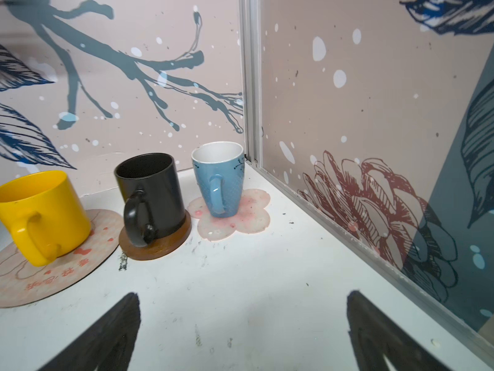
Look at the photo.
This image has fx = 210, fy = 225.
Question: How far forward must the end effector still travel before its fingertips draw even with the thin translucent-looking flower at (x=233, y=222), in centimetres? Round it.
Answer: 22 centimetres from the fingertips.

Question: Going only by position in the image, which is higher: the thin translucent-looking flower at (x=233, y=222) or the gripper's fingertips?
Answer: The thin translucent-looking flower at (x=233, y=222) is higher in the image.

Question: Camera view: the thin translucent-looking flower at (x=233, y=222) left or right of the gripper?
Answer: Going by the photo, left.

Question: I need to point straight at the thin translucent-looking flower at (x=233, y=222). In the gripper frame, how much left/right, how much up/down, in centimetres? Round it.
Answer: It's 1 centimetre left and 12 centimetres down in the gripper's frame.

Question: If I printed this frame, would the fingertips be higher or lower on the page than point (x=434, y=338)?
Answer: In the frame, the fingertips appear higher than point (x=434, y=338).

